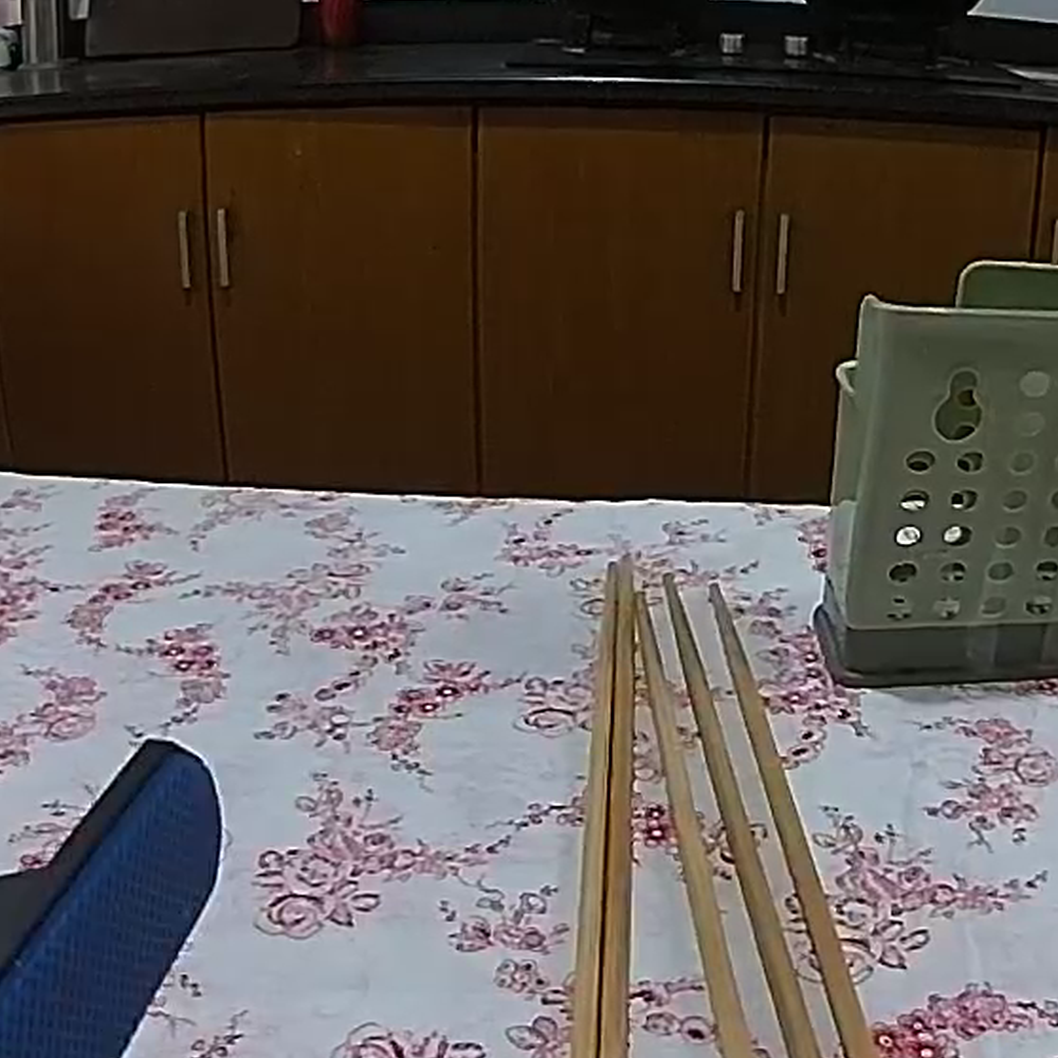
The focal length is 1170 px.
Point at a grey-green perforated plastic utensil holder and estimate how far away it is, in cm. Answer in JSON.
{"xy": [1019, 431], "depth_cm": 37.8}
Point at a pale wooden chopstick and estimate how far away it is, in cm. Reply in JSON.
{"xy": [704, 713], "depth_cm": 38.1}
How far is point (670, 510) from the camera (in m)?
0.531
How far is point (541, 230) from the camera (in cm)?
149.5
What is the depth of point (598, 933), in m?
0.279
